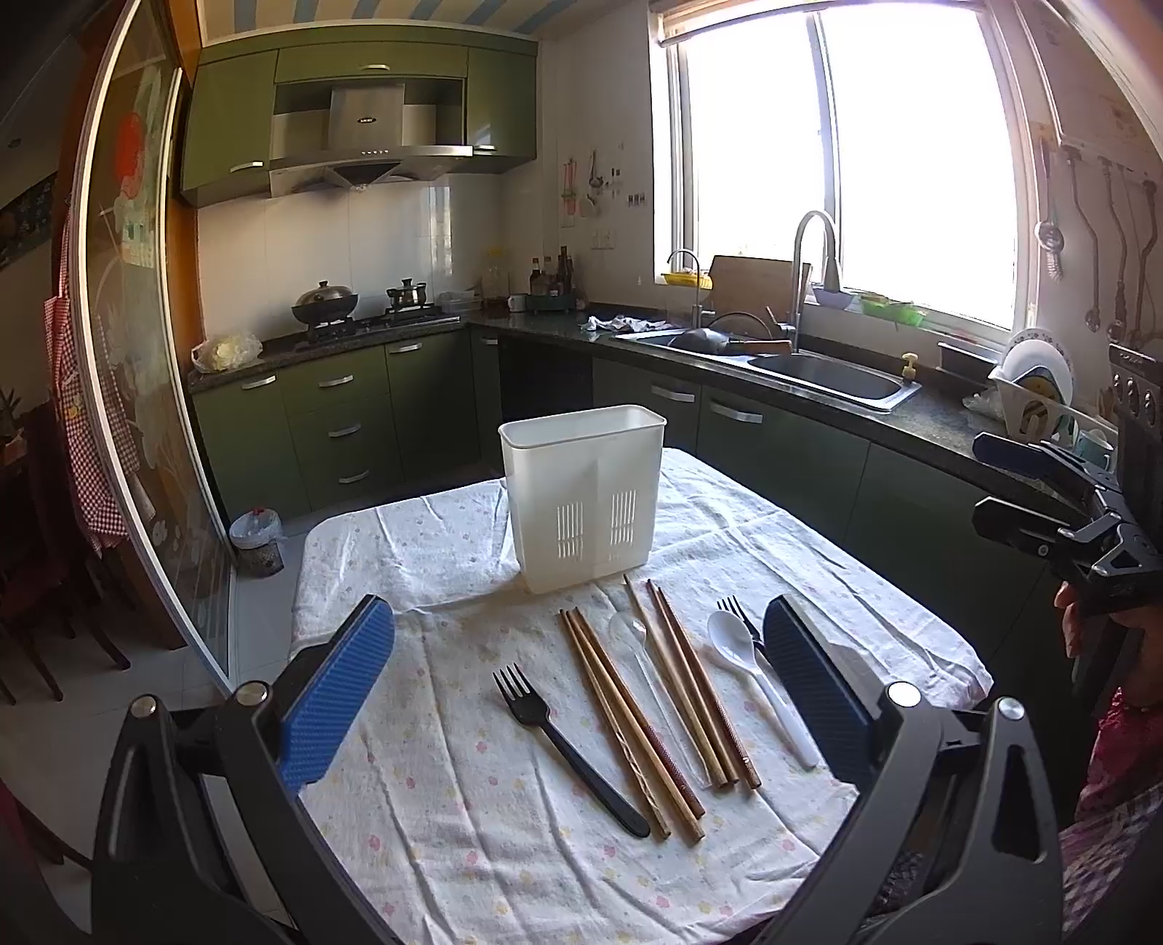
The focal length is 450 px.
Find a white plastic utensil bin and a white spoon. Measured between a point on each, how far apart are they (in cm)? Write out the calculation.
White plastic utensil bin: pixel (579, 474), depth: about 37.6 cm
White spoon: pixel (728, 634), depth: about 35.7 cm
Gap across the image: about 19.0 cm
Depth gap = 37.6 - 35.7 = 1.9 cm
Distance = sqrt(gap across the image^2 + depth gap^2) = sqrt(19.0^2 + 1.9^2) = 19.1 cm
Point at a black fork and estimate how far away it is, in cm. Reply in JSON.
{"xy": [527, 706], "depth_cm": 30.0}
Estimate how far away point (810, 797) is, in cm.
21.3
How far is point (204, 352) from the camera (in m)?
1.26
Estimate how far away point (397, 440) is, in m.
1.88
